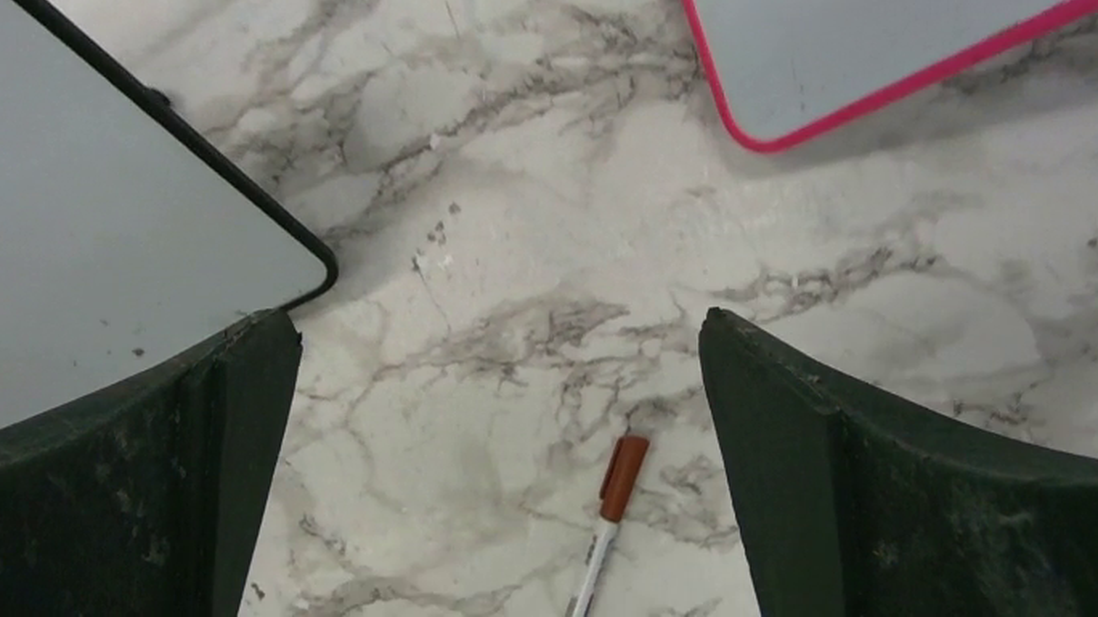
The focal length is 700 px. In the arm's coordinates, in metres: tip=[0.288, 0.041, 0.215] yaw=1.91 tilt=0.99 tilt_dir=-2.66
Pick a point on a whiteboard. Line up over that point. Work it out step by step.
Whiteboard: pixel (60, 240)
Spot straight below the gripper: (597, 316)
Gap right in the picture ≈ -0.208 m
Gap up in the picture ≈ 0.033 m
Picture right, in the arm's axes = (cos(yaw), sin(yaw)) = (cos(1.91), sin(1.91)) = (-0.333, 0.943)
Picture up, in the arm's axes = (-sin(yaw), cos(yaw)) = (-0.943, -0.333)
Move = gap right * picture right + gap up * picture up = -0.208 * (-0.333, 0.943) + 0.033 * (-0.943, -0.333) = (0.038, -0.207) m
Target = tip + move = (0.288, 0.041) + (0.038, -0.207) = (0.326, -0.166) m
Length of the move = sqrt(0.038^2 + (-0.207)^2) = 0.210 m
Already lined up (within 0.02 m)? 0.210 >= 0.02, so no
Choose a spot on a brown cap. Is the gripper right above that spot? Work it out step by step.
Brown cap: pixel (633, 447)
Spot straight below the gripper: (597, 316)
Gap right in the picture ≈ 0.017 m
Gap up in the picture ≈ -0.061 m
Picture right, in the arm's axes = (cos(yaw), sin(yaw)) = (cos(1.91), sin(1.91)) = (-0.333, 0.943)
Picture up, in the arm's axes = (-sin(yaw), cos(yaw)) = (-0.943, -0.333)
Move = gap right * picture right + gap up * picture up = 0.017 * (-0.333, 0.943) + (-0.061) * (-0.943, -0.333) = (0.052, 0.036) m
Target = tip + move = (0.288, 0.041) + (0.052, 0.036) = (0.340, 0.077) m
Length of the move = sqrt(0.052^2 + 0.036^2) = 0.063 m
Lined up (within 0.02 m)? 0.063 >= 0.02, so no
